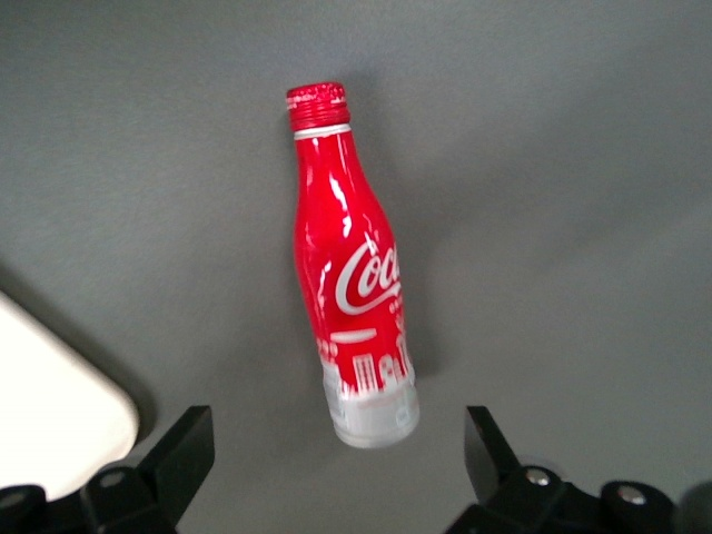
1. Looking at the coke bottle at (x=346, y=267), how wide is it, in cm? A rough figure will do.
~5 centimeters
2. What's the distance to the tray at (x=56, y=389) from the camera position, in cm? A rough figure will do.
~25 centimeters
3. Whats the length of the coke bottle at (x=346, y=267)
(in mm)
~175 millimeters
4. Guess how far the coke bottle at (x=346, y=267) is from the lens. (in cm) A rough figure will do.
~19 centimeters
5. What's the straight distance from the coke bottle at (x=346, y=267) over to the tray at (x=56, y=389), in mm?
~193 millimeters
